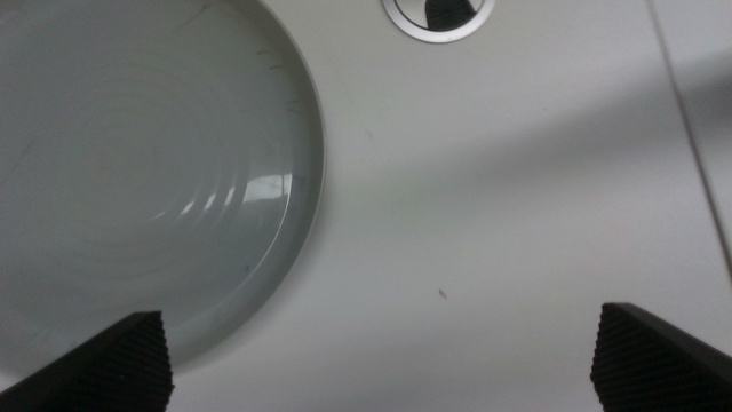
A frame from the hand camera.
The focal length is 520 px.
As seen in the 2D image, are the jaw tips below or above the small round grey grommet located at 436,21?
In the 2D image, the jaw tips are below the small round grey grommet located at 436,21.
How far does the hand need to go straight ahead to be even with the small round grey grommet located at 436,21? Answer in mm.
Still 161 mm.
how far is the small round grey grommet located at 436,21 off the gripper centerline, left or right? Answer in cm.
Best guess: 2.6 cm right.
